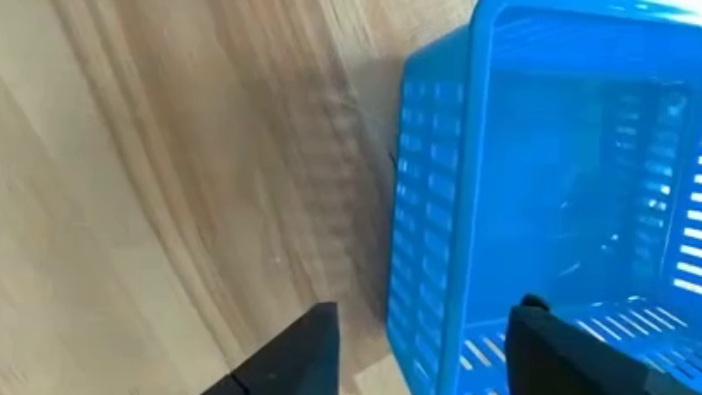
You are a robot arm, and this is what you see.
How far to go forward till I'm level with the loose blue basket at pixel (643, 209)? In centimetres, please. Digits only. 11.1
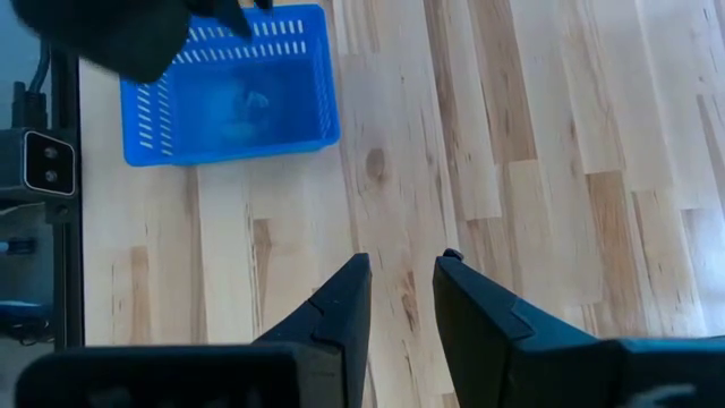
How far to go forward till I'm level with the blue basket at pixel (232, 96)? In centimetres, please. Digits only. 24.0
